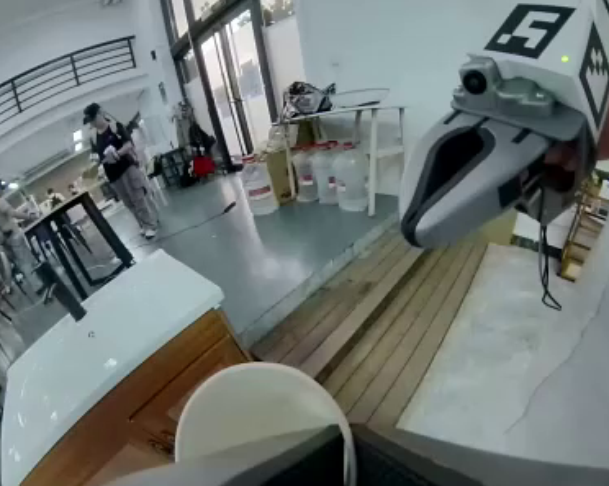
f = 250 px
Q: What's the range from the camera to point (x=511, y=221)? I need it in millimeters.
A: 1561 mm
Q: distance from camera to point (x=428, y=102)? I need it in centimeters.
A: 163.9 cm
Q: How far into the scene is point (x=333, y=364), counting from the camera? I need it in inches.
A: 37.0 in
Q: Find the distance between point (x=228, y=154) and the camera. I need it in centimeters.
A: 445.8 cm
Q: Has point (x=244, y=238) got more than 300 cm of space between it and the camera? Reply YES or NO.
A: NO
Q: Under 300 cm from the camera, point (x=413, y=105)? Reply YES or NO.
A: YES
